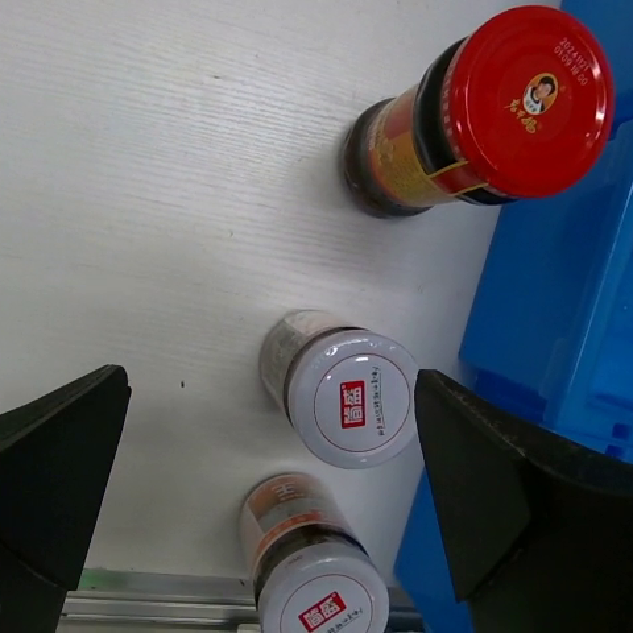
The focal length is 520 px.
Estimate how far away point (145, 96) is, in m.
0.277
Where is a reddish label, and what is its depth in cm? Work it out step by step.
Pixel: (354, 418)
Endpoints: (352, 381), (353, 426)
Span in the image = √((353 − 352)² + (426 − 381)²) = 45 px
Real span ≈ 2.0 cm
Distance from the camera = focal length × real span / span in the image = 520 × 2.0 / 45 = 23.1 cm
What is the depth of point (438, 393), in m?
0.126
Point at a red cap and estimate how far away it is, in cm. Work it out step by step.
Pixel: (529, 98)
Endpoints: (468, 164), (594, 38)
Span in the image = √((594 − 468)² + (164 − 38)²) = 178 px
Real span ≈ 6.4 cm
Distance from the camera = focal length × real span / span in the image = 520 × 6.4 / 178 = 18.7 cm
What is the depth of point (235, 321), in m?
0.303
